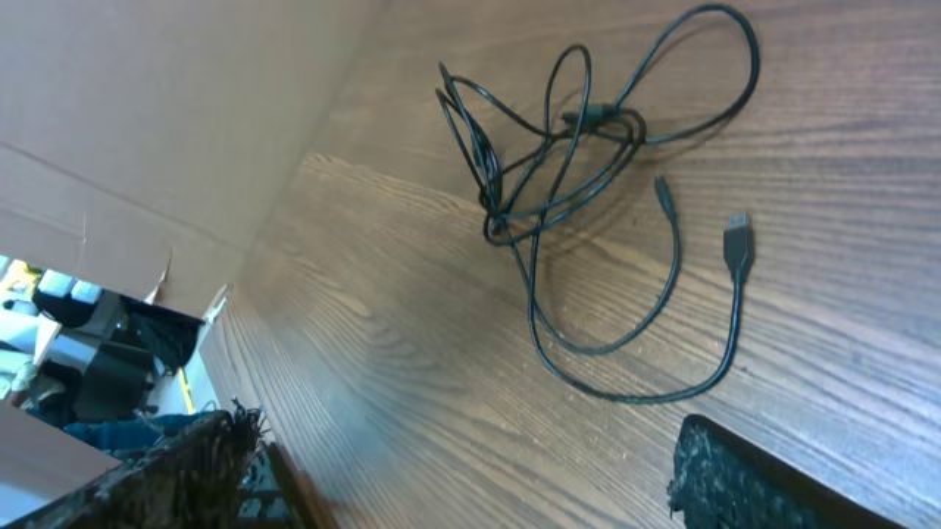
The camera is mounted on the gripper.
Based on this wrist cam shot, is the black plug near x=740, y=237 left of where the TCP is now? no
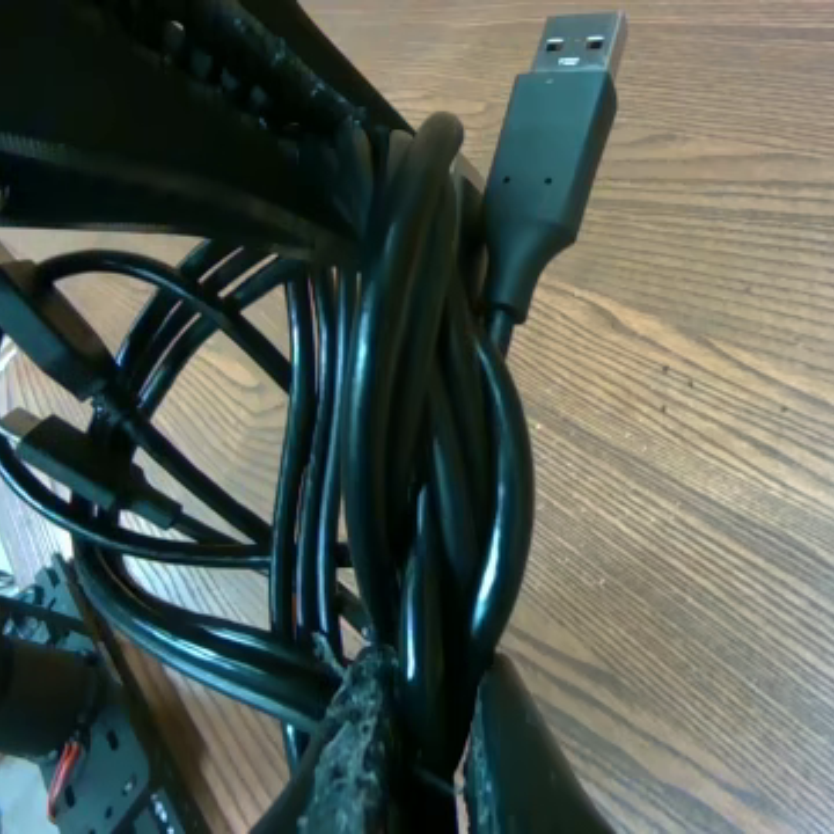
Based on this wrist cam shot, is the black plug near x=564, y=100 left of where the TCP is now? no
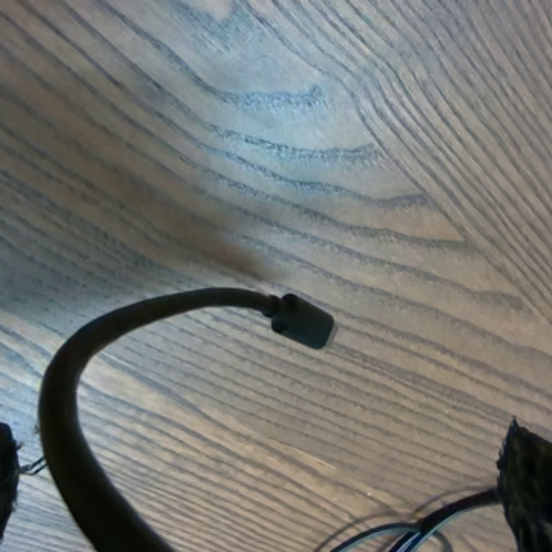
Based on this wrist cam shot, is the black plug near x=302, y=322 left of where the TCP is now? no
